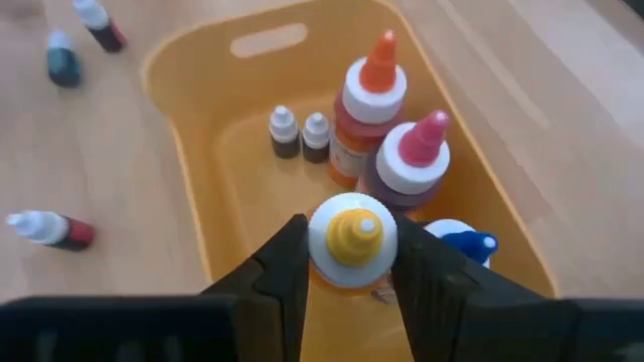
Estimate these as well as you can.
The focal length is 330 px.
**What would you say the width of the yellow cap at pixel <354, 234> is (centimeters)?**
1.6 centimeters

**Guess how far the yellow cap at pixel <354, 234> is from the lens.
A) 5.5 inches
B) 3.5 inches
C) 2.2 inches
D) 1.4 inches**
B

